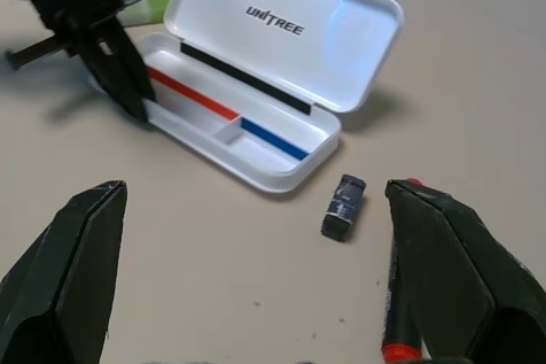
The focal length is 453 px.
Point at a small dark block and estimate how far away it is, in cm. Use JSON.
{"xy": [344, 207], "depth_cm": 26.9}
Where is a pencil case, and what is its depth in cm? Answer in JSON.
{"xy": [257, 90], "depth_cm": 36.4}
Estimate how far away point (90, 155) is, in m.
0.309
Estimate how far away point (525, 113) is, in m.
0.367
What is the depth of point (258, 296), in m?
0.241
